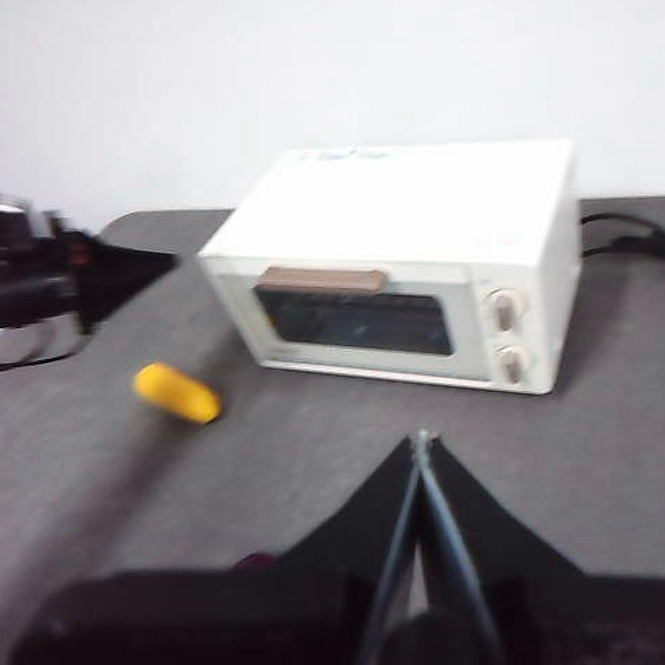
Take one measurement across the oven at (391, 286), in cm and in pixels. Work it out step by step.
True size ≈ 27.0 cm
Endpoints: (386, 147), (396, 380)
Size in the image = √((396 − 386)² + (380 − 147)²) = 233 px
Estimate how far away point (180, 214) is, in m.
1.155
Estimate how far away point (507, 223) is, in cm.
57.9
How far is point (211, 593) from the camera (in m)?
0.055
